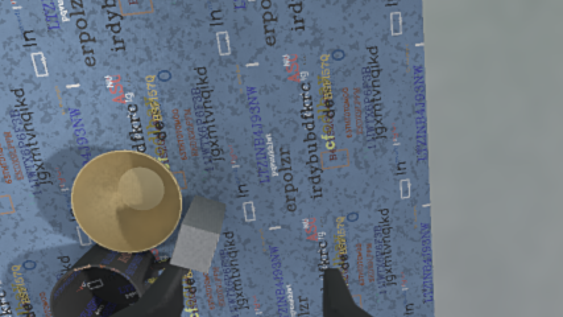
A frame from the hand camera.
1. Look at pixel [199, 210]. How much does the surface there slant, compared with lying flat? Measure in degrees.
~90°
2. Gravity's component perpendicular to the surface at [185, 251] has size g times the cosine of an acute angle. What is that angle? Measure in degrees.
~0°
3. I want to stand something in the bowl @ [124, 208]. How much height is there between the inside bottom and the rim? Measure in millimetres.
~47 mm
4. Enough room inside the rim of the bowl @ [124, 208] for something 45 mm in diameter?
Yes
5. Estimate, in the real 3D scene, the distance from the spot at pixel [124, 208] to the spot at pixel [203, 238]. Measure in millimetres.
~118 mm
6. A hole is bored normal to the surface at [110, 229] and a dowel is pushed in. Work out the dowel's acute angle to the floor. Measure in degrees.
~25°
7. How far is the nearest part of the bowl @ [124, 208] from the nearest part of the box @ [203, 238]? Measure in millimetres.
~5 mm
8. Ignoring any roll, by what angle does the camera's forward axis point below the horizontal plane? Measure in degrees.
~79°
